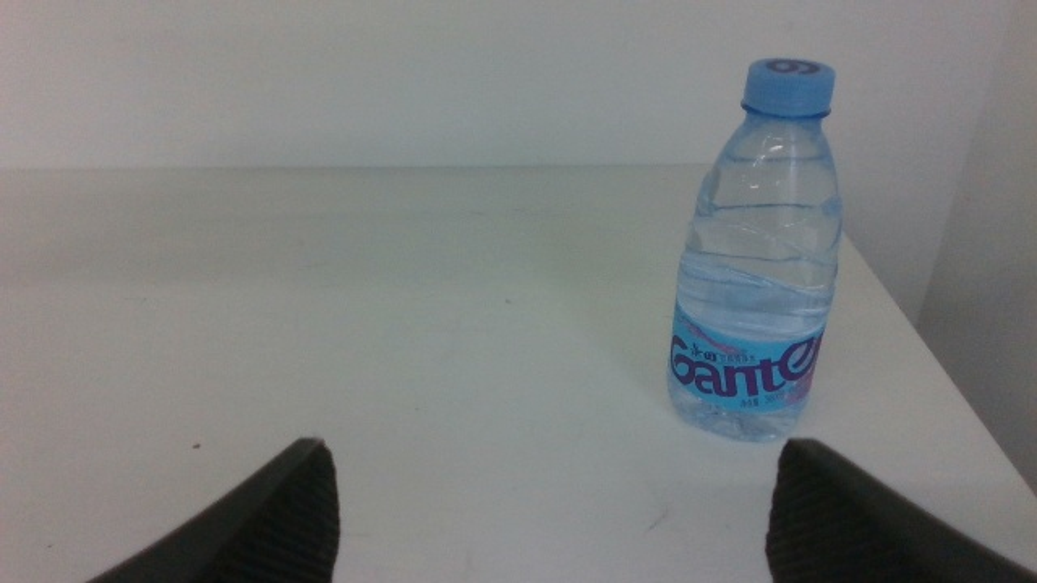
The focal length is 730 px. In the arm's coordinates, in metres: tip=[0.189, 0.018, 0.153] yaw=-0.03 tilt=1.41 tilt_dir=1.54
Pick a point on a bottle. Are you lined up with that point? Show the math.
Bottle: at (762, 248)
Where the gripper would land if it went straight down: below the picture
Gap right in the picture ≈ 0.089 m
Gap up in the picture ≈ 0.174 m
Picture right, in the arm's axes = (cos(yaw), sin(yaw)) = (cos(-0.03), sin(-0.03)) = (1.000, -0.030)
Picture up, in the arm's axes = (-sin(yaw), cos(yaw)) = (0.030, 1.000)
Move = gap right × picture right + gap up × picture up = 0.089 × (1.000, -0.030) + 0.174 × (0.030, 1.000) = (0.094, 0.171) m
New position = tip + move = (0.189, 0.018) + (0.094, 0.171) = (0.283, 0.189) m
Length of the move = √(0.094² + 0.171²) = 0.195 m
Lined up (within 0.02 m)? 0.195 ≥ 0.02, so no
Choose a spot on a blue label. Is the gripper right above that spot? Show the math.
Blue label: at (747, 374)
Where the gripper would land if it went straight down: below the picture
Gap right in the picture ≈ 0.089 m
Gap up in the picture ≈ 0.169 m
Picture right, in the arm's axes = (cos(yaw), sin(yaw)) = (cos(-0.03), sin(-0.03)) = (1.000, -0.030)
Picture up, in the arm's axes = (-sin(yaw), cos(yaw)) = (0.030, 1.000)
Move = gap right × picture right + gap up × picture up = 0.089 × (1.000, -0.030) + 0.169 × (0.030, 1.000) = (0.094, 0.166) m
New position = tip + move = (0.189, 0.018) + (0.094, 0.166) = (0.283, 0.184) m
Length of the move = √(0.094² + 0.166²) = 0.191 m
Lined up (within 0.02 m)? 0.191 ≥ 0.02, so no
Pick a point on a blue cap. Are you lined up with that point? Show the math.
Blue cap: at (789, 83)
Where the gripper would land if it went straight down: below the picture
Gap right in the picture ≈ 0.090 m
Gap up in the picture ≈ 0.175 m
Picture right, in the arm's axes = (cos(yaw), sin(yaw)) = (cos(-0.03), sin(-0.03)) = (1.000, -0.030)
Picture up, in the arm's axes = (-sin(yaw), cos(yaw)) = (0.030, 1.000)
Move = gap right × picture right + gap up × picture up = 0.090 × (1.000, -0.030) + 0.175 × (0.030, 1.000) = (0.095, 0.172) m
New position = tip + move = (0.189, 0.018) + (0.095, 0.172) = (0.284, 0.190) m
Length of the move = √(0.095² + 0.172²) = 0.196 m
Lined up (within 0.02 m)? 0.196 ≥ 0.02, so no
